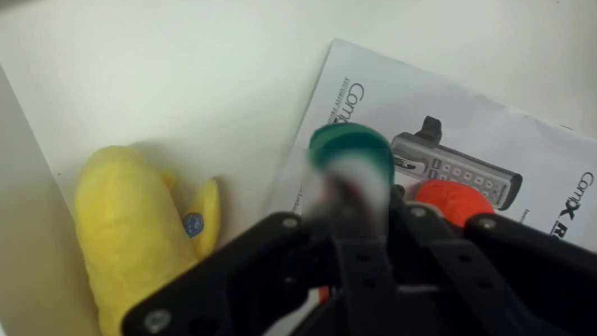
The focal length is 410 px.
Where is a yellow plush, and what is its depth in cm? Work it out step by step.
Location: (126, 219)
Edge pixels: (82, 253), (220, 218)
Apparent span = sqrt((220 - 82)^2 + (253 - 218)^2) = 142 px
Real span ≈ 7.1 cm
Depth = focal length * real span / apparent span = 410 * 7.1 / 142 = 20.5 cm
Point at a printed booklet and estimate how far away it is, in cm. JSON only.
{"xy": [555, 158], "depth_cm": 27.2}
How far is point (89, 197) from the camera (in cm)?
19.5
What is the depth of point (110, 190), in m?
0.194
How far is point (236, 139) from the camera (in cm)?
25.2
